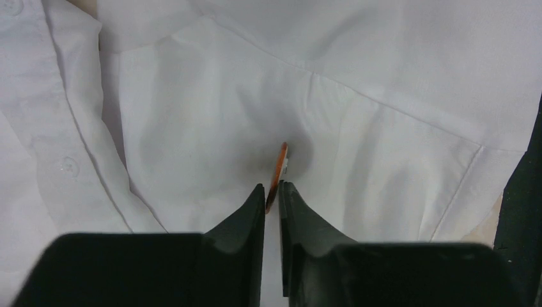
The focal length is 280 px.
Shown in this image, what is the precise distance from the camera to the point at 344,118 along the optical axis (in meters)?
0.17

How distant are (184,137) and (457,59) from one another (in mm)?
161

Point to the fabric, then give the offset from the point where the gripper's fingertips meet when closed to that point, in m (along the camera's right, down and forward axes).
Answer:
[192,115], offset (-0.050, -0.042, 0.016)

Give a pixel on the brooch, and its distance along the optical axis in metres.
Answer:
(278, 173), 0.163 metres

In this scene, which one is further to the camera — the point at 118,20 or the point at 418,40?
the point at 118,20

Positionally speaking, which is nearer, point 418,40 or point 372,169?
point 418,40

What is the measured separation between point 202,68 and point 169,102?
0.03 metres

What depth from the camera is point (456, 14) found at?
0.471 feet

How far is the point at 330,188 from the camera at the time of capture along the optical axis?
18.3cm

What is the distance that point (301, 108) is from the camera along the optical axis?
0.556ft

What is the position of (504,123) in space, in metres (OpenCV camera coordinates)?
(0.126, -0.017, 0.150)

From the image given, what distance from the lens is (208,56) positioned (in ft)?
0.52

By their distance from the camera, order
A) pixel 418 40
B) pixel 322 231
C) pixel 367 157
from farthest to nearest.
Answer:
1. pixel 367 157
2. pixel 418 40
3. pixel 322 231

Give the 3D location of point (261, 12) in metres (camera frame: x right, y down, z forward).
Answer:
(-0.009, -0.083, 0.162)

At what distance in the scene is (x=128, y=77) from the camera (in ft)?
0.47

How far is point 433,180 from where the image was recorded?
16.7cm

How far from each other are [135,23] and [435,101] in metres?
0.19

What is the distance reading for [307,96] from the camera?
16.8 centimetres

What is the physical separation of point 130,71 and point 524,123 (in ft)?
0.69
